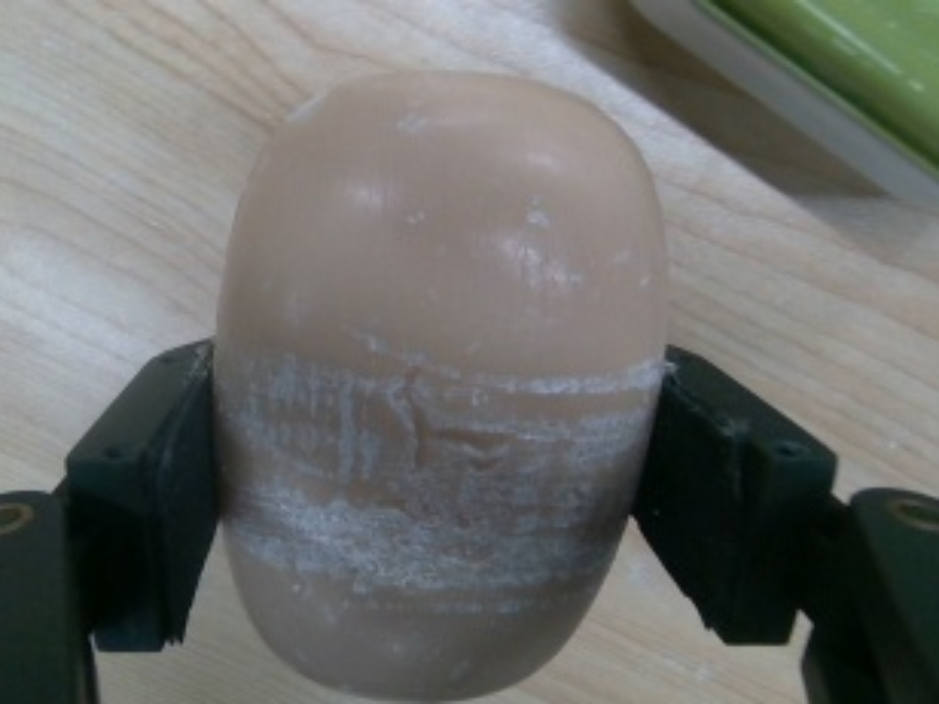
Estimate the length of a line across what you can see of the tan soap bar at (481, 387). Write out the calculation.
Real size ≈ 5.5 cm
Edge pixels: (214, 387), (660, 387)
Size in the image = 660 − 214 = 446 px
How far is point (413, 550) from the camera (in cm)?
7.8
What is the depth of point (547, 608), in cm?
8.2
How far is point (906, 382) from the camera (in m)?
0.138
